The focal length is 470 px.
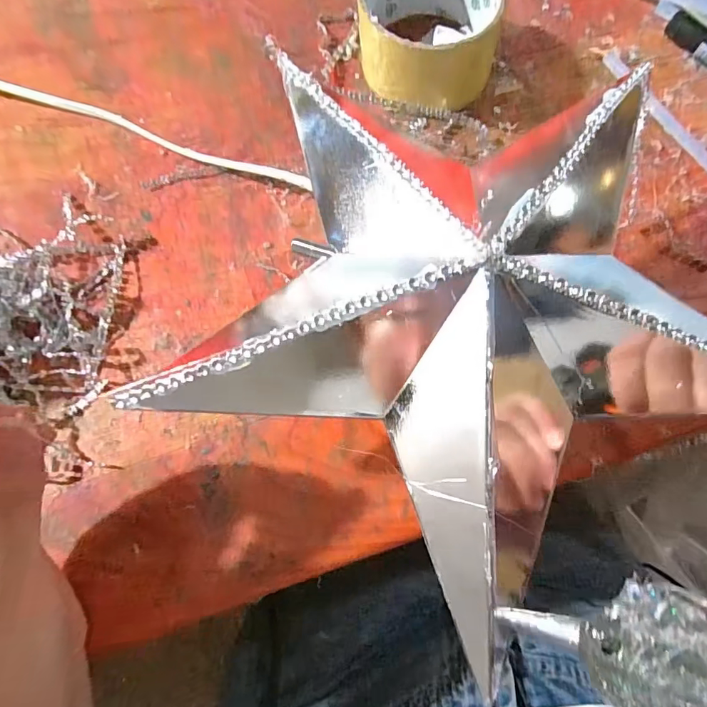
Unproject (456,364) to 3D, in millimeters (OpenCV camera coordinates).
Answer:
(36, 4, 154)

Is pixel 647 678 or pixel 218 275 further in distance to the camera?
pixel 218 275

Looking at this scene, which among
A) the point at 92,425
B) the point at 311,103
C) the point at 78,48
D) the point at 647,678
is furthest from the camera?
the point at 78,48

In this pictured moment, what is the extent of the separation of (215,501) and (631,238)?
26.9 cm

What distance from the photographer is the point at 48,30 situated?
334 millimetres

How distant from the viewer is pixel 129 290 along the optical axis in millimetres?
272

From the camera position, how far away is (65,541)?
23.8 centimetres

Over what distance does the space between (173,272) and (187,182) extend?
0.185ft

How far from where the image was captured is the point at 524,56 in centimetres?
30.1

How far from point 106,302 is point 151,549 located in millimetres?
131

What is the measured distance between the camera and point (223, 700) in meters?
0.372

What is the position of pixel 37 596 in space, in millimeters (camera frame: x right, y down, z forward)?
(-110, 87, 175)

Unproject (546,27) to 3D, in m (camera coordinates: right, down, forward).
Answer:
(0.130, -0.215, 0.308)

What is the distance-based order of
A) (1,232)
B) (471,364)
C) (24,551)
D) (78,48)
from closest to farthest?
(471,364)
(24,551)
(1,232)
(78,48)

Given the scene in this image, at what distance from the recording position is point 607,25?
12.05 inches

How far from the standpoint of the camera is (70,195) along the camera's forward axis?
0.291 m

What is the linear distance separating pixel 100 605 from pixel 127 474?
0.197 ft

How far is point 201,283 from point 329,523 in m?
0.148

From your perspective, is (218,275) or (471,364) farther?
(218,275)

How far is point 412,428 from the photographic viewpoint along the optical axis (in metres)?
0.161

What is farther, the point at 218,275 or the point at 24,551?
the point at 218,275

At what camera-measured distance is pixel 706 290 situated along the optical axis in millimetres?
246

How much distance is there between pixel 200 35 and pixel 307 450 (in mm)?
277
